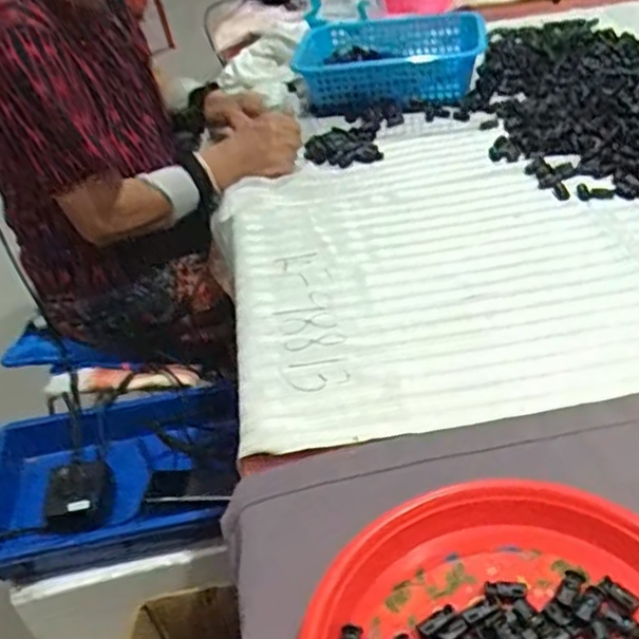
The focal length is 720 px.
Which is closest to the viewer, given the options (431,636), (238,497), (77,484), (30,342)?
(431,636)

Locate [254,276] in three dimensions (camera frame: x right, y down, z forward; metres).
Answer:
(-0.072, -0.047, 0.812)

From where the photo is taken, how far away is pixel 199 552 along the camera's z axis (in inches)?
36.02

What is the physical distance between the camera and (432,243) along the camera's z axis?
0.827 m

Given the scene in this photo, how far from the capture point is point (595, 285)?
713 mm

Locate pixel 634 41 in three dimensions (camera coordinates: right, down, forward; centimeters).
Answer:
(50.3, -44.3, 115.3)

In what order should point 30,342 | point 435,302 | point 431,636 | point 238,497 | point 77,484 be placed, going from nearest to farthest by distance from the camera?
point 431,636, point 238,497, point 435,302, point 77,484, point 30,342

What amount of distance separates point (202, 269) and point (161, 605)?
1.506 feet

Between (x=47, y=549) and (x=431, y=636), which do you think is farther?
(x=47, y=549)

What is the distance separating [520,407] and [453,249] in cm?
26.4

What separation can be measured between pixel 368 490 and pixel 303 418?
10.3cm

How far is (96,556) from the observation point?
3.004ft

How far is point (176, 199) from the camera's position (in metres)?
0.997

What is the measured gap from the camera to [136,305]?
1065 mm

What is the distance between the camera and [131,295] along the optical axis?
3.454ft

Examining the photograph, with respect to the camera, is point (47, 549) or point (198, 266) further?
point (198, 266)

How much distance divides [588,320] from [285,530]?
35.1 centimetres

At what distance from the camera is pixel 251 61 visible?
1310mm

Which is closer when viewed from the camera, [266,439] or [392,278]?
[266,439]

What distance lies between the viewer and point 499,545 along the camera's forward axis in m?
0.481

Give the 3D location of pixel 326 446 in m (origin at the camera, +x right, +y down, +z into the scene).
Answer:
(0.006, 0.106, 0.594)

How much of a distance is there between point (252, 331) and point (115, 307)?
40.4 cm

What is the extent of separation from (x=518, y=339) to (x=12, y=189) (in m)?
0.711
